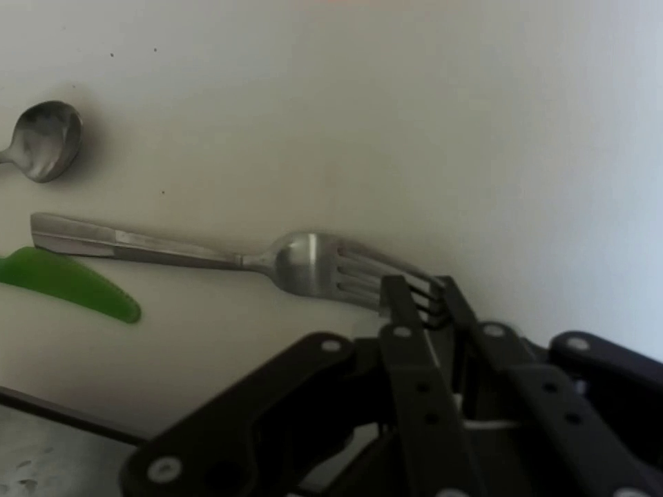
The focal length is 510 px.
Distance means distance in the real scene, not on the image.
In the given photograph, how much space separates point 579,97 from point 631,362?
9.0 cm

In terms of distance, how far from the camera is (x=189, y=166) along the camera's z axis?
21.5 cm

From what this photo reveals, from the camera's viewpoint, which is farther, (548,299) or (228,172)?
(228,172)

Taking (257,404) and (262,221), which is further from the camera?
(262,221)

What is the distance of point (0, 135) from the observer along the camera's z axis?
248 mm

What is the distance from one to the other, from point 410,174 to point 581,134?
57 mm

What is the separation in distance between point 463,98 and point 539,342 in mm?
89

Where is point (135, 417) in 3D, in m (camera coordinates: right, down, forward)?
(-0.097, 0.084, 0.249)

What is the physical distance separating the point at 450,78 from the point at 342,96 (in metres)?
0.039

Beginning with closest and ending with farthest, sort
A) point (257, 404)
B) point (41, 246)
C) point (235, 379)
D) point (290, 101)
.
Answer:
1. point (257, 404)
2. point (290, 101)
3. point (235, 379)
4. point (41, 246)

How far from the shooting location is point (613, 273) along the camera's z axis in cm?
16.6

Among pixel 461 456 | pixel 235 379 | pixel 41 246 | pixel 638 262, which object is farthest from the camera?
pixel 41 246

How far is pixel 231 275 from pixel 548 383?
146 millimetres

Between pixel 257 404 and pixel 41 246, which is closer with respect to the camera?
pixel 257 404

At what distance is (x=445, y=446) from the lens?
3.13 inches

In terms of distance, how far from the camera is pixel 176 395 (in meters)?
0.238

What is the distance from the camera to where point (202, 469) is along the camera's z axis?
0.083 meters

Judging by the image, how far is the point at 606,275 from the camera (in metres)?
0.167

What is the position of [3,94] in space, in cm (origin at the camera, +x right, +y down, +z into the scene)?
(-15.8, -7.4, 24.3)

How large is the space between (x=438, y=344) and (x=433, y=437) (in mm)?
74

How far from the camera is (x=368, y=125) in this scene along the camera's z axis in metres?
0.187

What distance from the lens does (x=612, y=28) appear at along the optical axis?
157 mm

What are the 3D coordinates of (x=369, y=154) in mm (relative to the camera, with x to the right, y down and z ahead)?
(14, -35, 188)
